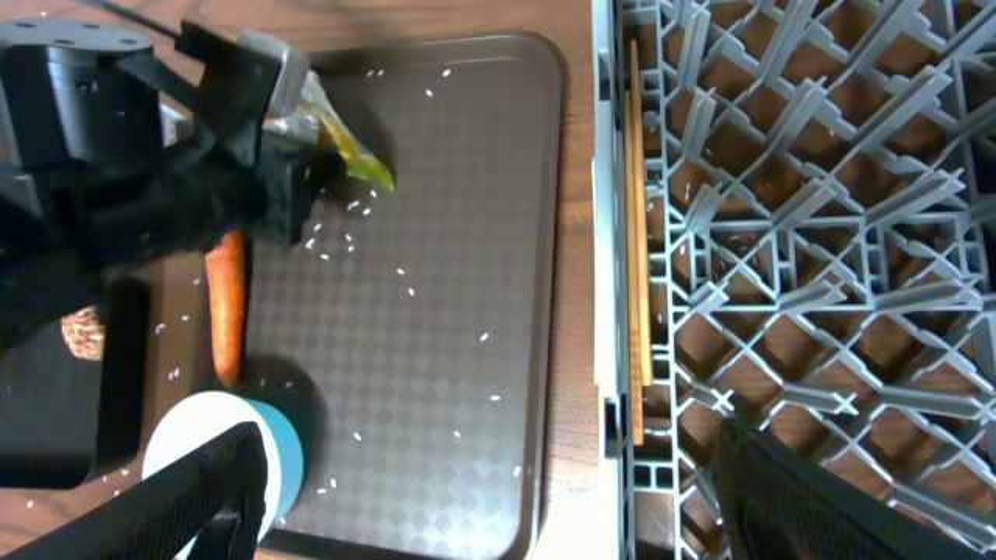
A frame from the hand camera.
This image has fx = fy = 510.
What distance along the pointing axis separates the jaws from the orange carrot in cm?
31.4 centimetres.
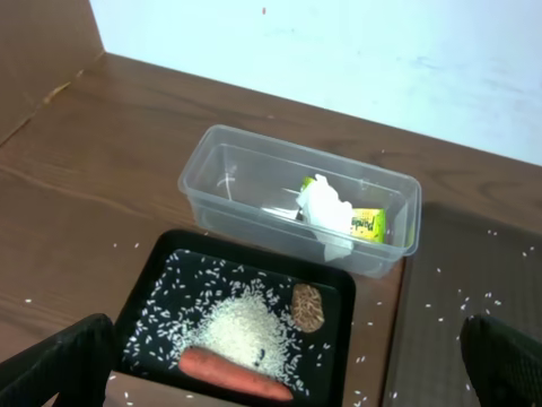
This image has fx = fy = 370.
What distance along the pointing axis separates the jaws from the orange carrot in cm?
21.8 centimetres.
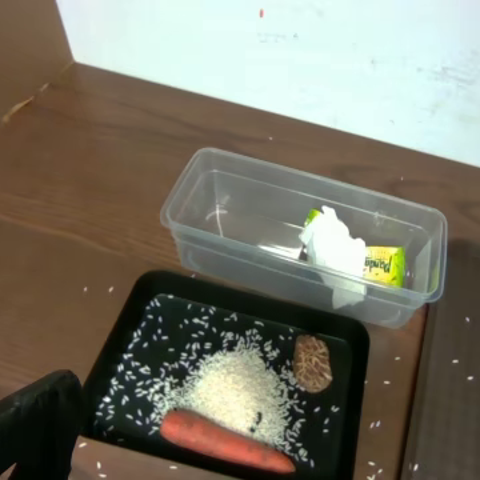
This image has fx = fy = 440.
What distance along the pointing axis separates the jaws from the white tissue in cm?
40.7 centimetres.
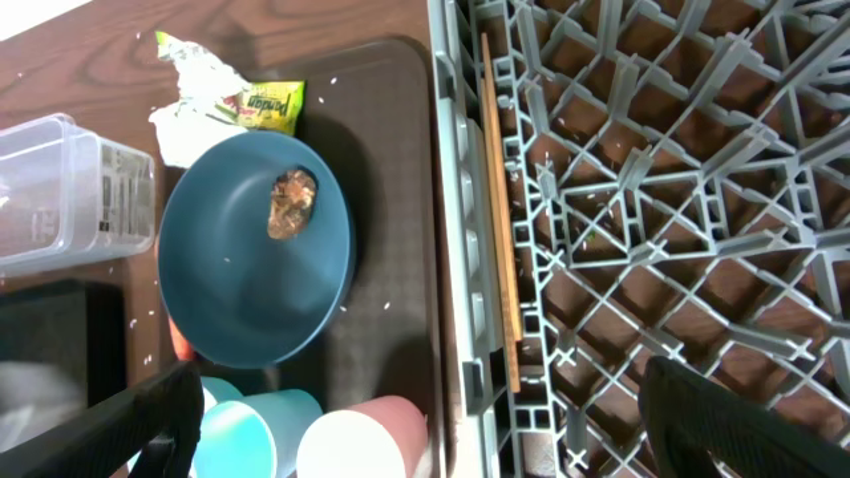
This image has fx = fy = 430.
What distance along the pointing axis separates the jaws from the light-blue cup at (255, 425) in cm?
16.8 centimetres.
